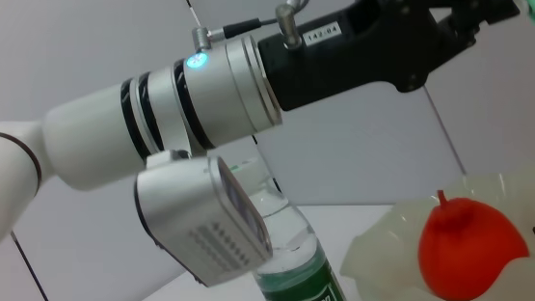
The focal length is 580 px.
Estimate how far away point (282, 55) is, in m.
0.349
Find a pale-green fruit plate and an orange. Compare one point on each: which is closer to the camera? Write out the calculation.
Pale-green fruit plate: pixel (381, 259), depth ≈ 53.1 cm
Orange: pixel (460, 251), depth ≈ 46.7 cm
Compare the depths: 46.7 < 53.1
Answer: orange
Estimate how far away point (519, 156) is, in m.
0.592
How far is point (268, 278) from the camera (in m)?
0.454
